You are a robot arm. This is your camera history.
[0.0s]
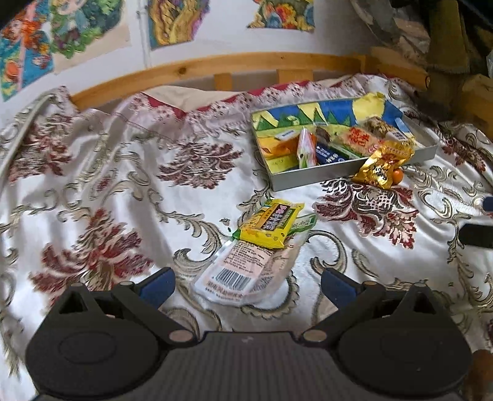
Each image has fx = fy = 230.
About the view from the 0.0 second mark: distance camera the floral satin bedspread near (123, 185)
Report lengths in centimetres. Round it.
29
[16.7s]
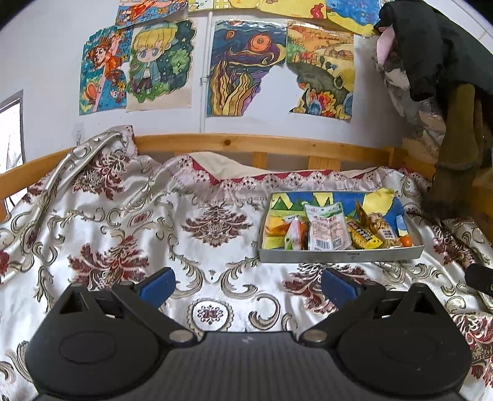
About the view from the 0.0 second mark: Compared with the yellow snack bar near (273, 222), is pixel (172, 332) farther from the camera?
No.
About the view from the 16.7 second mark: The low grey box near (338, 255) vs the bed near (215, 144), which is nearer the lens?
low grey box
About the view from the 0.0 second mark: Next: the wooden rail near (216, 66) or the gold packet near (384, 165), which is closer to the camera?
gold packet
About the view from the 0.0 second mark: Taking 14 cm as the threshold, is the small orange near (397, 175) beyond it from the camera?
Yes.
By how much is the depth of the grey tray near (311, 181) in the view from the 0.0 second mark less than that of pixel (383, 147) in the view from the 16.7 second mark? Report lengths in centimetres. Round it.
40
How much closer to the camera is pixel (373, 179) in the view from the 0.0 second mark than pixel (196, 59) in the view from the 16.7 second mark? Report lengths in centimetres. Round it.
35
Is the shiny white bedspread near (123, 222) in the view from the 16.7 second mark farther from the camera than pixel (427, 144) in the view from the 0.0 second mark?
Yes.
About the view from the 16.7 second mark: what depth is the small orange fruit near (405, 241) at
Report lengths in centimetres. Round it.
39
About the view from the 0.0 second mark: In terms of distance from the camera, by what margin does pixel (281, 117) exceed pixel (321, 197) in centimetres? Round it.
17
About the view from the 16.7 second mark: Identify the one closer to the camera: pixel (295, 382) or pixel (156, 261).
pixel (295, 382)
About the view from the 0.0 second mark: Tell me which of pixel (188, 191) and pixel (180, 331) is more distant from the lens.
pixel (188, 191)
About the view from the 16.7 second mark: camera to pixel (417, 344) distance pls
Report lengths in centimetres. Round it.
4
